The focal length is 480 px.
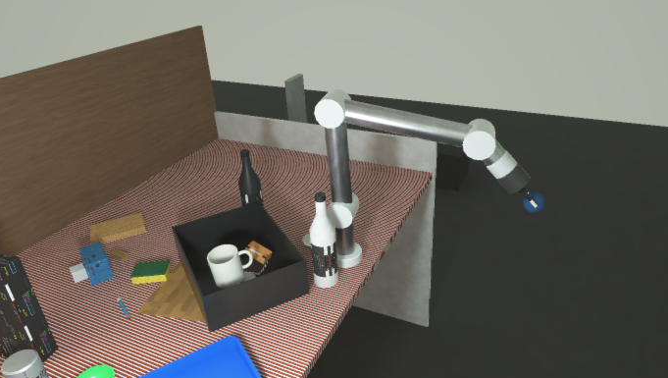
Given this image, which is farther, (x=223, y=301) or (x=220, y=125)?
(x=220, y=125)

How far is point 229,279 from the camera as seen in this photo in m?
1.408

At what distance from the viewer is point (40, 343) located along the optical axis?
125.2cm

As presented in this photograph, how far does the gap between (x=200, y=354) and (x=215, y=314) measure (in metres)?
0.118

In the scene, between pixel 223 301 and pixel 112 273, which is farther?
pixel 112 273

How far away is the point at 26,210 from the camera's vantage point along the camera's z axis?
5.598 feet

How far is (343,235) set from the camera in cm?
149.7

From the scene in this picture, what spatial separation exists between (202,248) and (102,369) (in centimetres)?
52.9

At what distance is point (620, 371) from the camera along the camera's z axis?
7.206ft

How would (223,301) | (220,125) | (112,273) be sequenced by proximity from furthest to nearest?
(220,125) > (112,273) > (223,301)

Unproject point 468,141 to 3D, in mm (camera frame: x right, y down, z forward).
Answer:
(356, -125, 1251)

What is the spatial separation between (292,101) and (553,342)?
191.2cm

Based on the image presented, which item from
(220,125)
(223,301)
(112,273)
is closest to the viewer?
(223,301)

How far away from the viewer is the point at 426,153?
205.3 centimetres

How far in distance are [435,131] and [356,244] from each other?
501mm

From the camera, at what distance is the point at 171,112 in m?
2.222

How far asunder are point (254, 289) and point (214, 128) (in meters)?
1.379

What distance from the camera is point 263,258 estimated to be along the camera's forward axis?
154.5 centimetres

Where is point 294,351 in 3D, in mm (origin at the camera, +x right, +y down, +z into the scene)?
(-101, 416, 1251)

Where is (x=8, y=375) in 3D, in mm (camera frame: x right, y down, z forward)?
(-724, 414, 1105)

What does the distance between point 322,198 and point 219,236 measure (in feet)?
1.684

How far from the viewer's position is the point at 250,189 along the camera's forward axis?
1.672m
